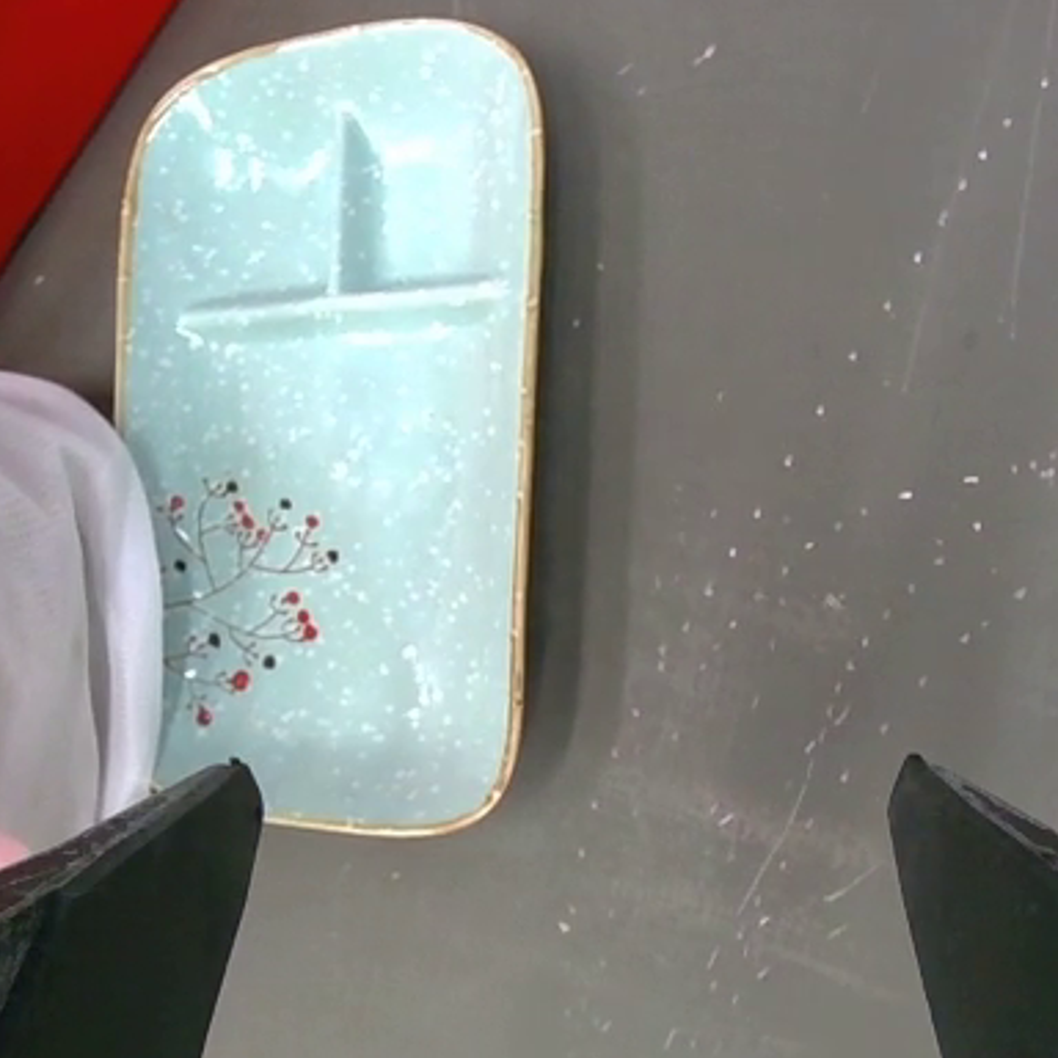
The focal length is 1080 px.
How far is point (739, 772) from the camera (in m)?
0.284
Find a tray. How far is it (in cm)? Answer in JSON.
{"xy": [329, 301], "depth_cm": 30.7}
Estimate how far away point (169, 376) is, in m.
0.325
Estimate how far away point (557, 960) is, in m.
0.304
